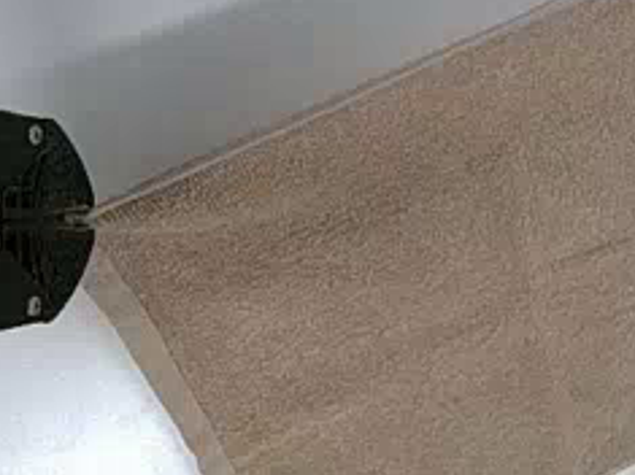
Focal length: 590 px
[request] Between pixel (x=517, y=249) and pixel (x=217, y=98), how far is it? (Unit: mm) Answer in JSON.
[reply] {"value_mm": 175}
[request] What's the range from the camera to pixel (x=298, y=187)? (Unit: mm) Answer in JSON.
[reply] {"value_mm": 263}
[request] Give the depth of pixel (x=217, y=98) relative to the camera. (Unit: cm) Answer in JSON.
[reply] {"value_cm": 23.9}
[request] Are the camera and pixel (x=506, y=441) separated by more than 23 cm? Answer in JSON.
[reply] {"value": true}
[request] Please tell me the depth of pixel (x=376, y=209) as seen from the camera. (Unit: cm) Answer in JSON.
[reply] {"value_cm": 27.8}
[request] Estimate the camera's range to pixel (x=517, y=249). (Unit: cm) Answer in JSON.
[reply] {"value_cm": 31.2}
